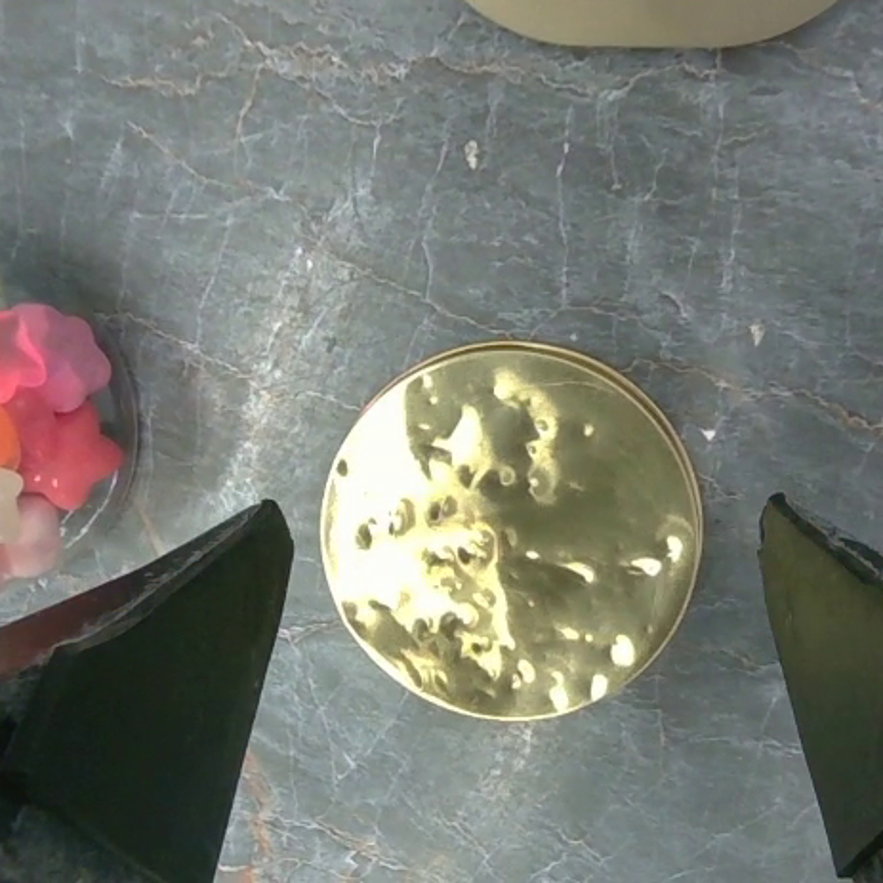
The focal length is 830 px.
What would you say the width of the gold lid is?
0.082 metres
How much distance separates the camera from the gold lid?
0.177 metres
